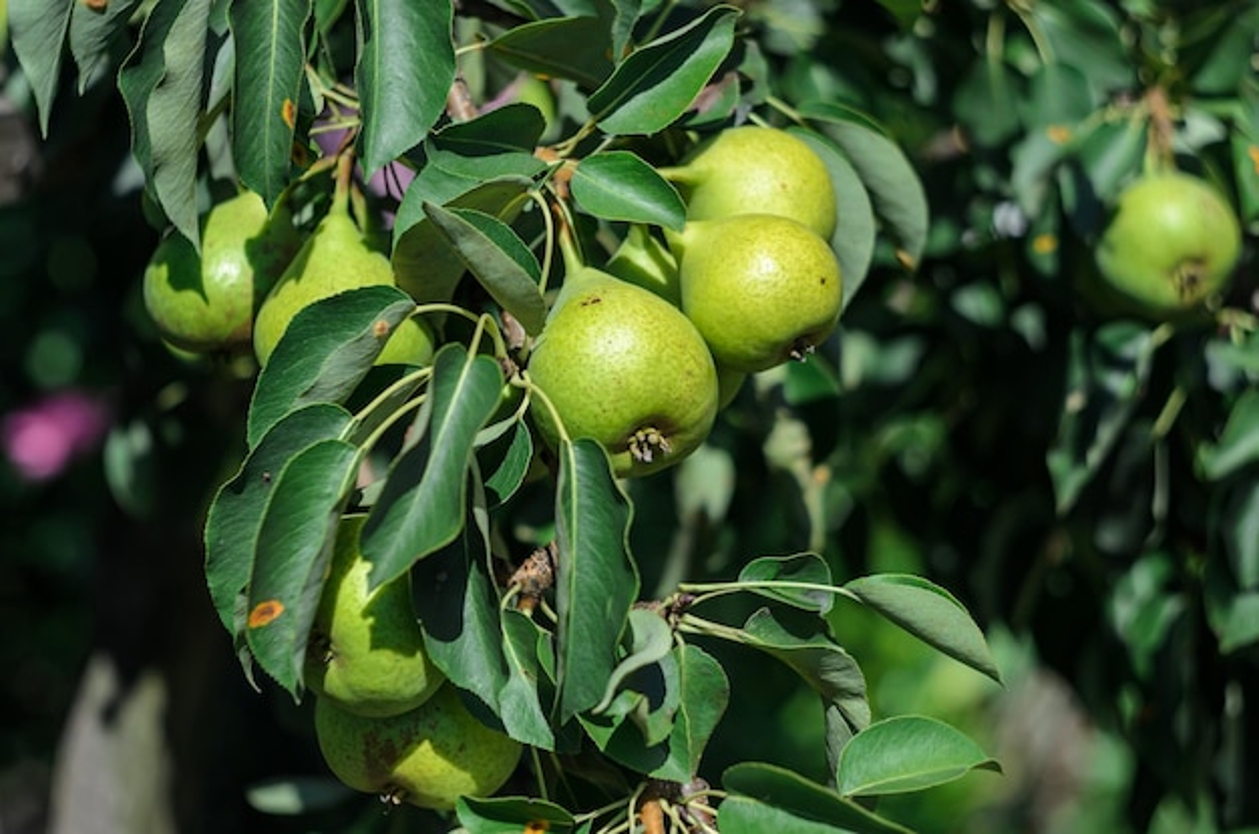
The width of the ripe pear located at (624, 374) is 6.3 cm.
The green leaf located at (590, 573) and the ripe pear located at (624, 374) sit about 6.2 cm from each other.
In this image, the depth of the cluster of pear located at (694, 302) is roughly 82.5 cm.
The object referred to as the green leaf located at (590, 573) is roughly 7.8 cm long.
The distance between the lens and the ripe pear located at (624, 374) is 77.1 cm.
